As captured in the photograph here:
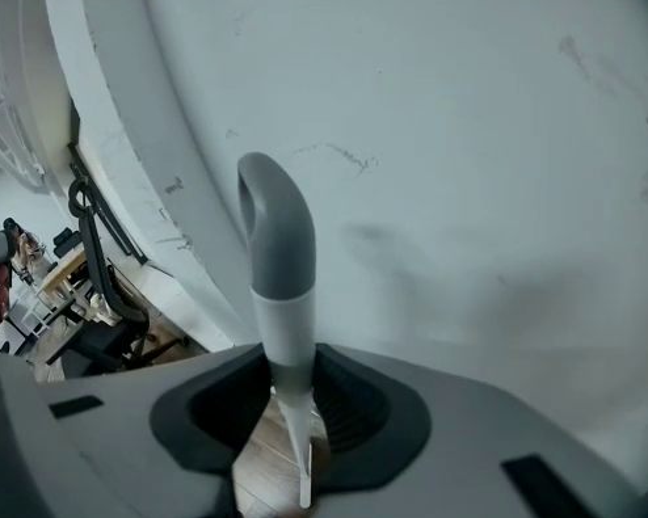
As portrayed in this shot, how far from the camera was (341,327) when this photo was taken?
184mm

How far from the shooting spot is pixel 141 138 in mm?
76

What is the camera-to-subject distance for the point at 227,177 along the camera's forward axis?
11.6cm

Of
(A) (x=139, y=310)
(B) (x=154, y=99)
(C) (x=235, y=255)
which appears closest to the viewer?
(B) (x=154, y=99)

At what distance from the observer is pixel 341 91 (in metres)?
0.064

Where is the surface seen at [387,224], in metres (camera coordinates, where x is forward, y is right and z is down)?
(0.098, 0.032, -0.017)

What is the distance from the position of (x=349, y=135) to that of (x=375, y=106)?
0.63 inches

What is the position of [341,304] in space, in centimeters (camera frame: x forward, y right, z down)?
(16.0, 1.5, 3.7)

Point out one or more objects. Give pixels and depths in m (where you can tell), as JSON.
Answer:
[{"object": "white wall", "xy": [499, 102]}, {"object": "broom handle", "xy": [280, 286], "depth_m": 0.062}]

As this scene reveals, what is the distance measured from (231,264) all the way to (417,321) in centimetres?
15.1

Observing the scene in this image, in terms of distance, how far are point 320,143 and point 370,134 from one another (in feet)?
0.075

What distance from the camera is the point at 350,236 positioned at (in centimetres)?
11.3

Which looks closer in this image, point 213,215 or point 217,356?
point 217,356

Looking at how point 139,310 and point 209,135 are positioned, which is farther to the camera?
point 139,310

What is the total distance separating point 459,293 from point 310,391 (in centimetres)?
10.1

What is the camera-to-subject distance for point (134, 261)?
6.625ft

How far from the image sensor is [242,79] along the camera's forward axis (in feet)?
0.226

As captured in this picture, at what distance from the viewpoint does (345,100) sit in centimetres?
6.6
